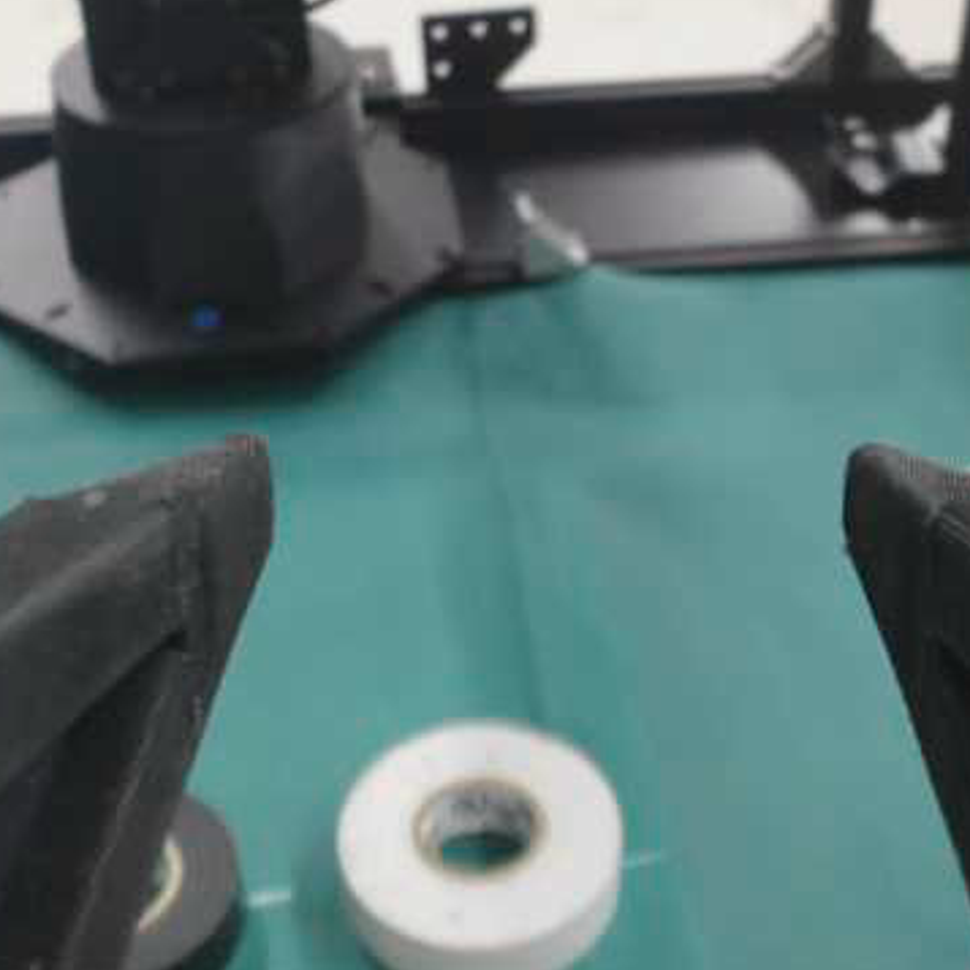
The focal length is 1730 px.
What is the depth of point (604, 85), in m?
0.893
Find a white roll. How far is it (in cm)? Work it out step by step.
Position in the image: (444, 922)
Opposite edges: (338, 855), (620, 855)
Apparent size = 620 - 338 = 282 px
Actual size: about 7.6 cm
Distance = focal length * actual size / apparent size = 1730 * 7.6 / 282 = 46.6 cm
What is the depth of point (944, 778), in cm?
14.2
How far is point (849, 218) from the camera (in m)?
0.808
